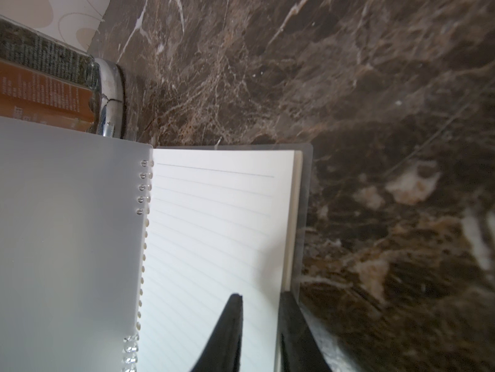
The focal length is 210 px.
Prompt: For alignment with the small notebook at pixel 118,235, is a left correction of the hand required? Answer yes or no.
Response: Yes.

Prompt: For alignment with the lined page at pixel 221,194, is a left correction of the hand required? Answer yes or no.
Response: Yes.

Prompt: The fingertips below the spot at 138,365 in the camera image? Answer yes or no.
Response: No.

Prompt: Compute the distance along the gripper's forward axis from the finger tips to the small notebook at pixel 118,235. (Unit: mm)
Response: 62 mm ahead.

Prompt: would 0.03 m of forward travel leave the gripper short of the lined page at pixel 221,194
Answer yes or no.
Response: Yes.

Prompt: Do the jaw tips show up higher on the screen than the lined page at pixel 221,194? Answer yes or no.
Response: No.

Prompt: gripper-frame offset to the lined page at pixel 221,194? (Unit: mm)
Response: It's 25 mm to the left, 26 mm up and 48 mm forward.

